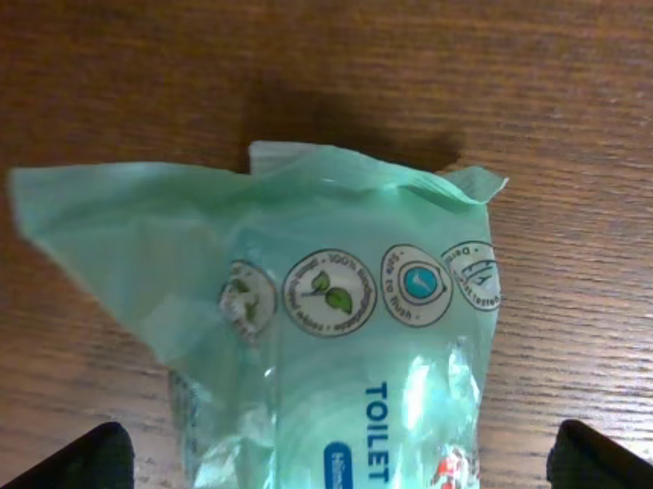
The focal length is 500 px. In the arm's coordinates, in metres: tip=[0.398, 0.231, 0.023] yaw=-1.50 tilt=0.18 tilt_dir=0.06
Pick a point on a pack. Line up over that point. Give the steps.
Pack: at (331, 335)
Where the gripper would land: (356, 450)
Offset right in the picture ≈ -0.004 m
Offset up in the picture ≈ 0.026 m
Picture right, in the arm's axes = (cos(yaw), sin(yaw)) = (cos(-1.50), sin(-1.50)) = (0.071, -0.997)
Picture up, in the arm's axes = (-sin(yaw), cos(yaw)) = (0.997, 0.071)
Move = offset right * picture right + offset up * picture up = -0.004 * (0.071, -0.997) + 0.026 * (0.997, 0.071) = (0.026, 0.006) m
New position = tip + move = (0.398, 0.231) + (0.026, 0.006) = (0.424, 0.237) m
Length of the move = sqrt(0.026^2 + 0.006^2) = 0.027 m
Lined up before the move (within 0.02 m)? 0.027 >= 0.02, so no
